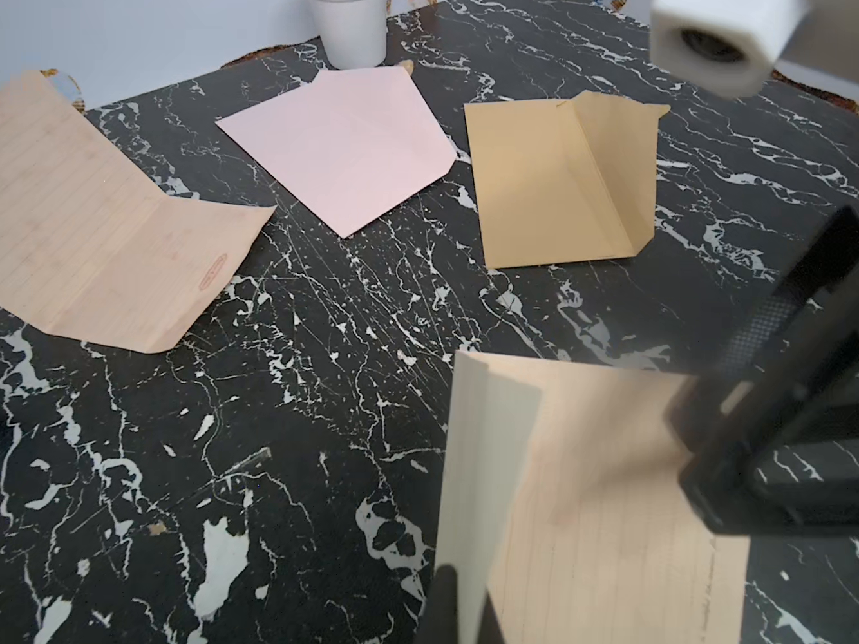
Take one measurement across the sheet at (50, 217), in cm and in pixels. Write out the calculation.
True size: about 13.7 cm
Edges: (0, 305), (100, 133)
Apparent size = sqrt((100 - 0)^2 + (305 - 133)^2) = 199 px
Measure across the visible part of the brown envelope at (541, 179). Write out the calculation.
True size: about 14.0 cm
Edges: (475, 186), (656, 169)
Apparent size = sqrt((656 - 475)^2 + (186 - 169)^2) = 182 px
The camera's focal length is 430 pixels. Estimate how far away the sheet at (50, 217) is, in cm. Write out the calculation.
Depth = focal length * true size / apparent size = 430 * 13.7 / 199 = 29.6 cm
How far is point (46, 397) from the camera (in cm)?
25.9
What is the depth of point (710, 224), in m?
0.337
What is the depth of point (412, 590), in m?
0.202
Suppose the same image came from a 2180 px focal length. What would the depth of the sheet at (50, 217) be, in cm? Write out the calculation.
Depth = focal length * true size / apparent size = 2180 * 13.7 / 199 = 150.1 cm
